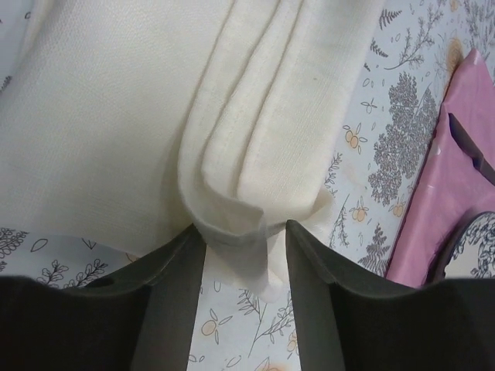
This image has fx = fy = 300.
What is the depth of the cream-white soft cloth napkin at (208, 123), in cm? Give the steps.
Physical size ≈ 16.0 cm
Edges: (13, 80), (331, 151)
Size in pixels = √((331 - 13)² + (151 - 80)²) = 326 px
Distance from the camera = focal length · physical size / size in pixels = 300 · 16.0 / 326 = 14.7 cm
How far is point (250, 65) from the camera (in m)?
0.17
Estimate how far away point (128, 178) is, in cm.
13.3
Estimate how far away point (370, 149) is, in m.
0.25
